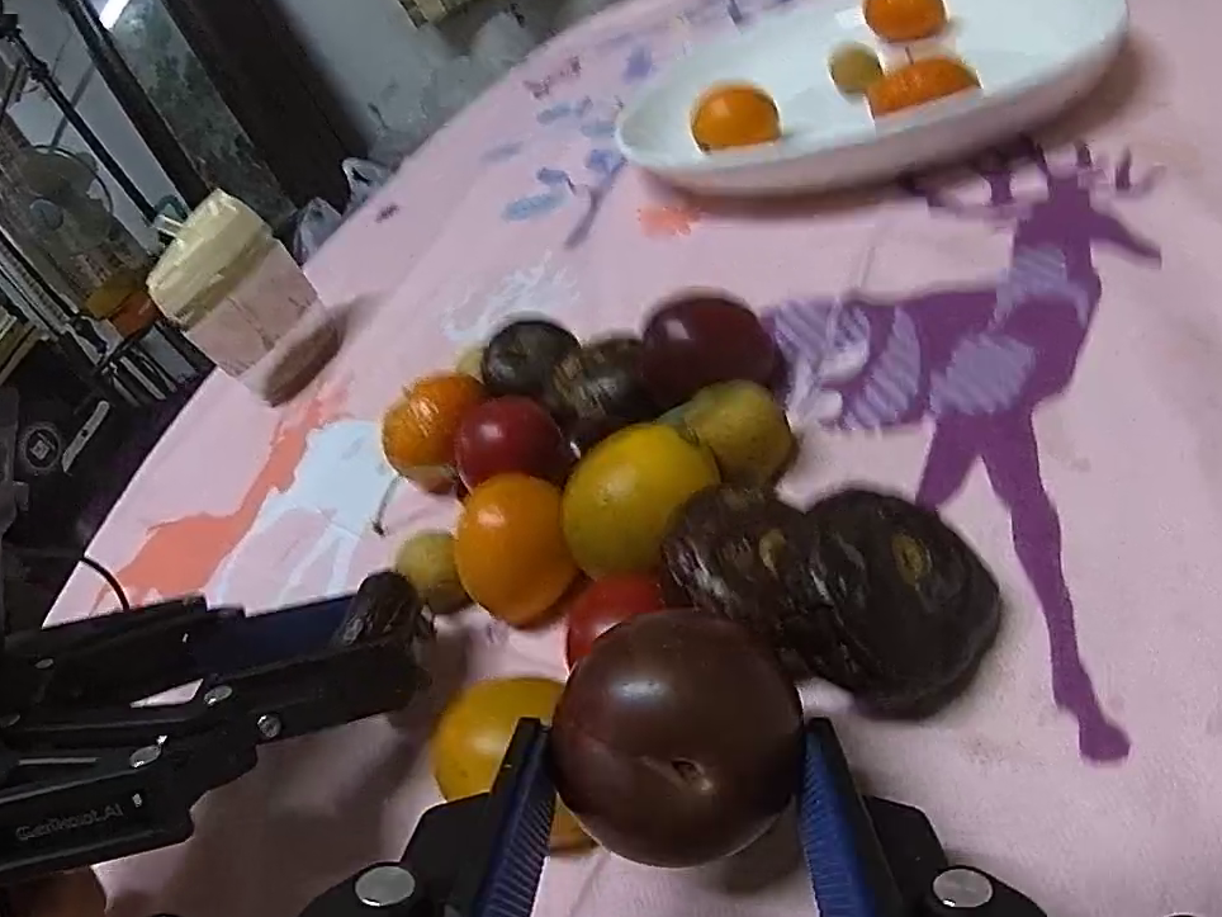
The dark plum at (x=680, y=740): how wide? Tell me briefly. Somewhere near 3.8 centimetres.
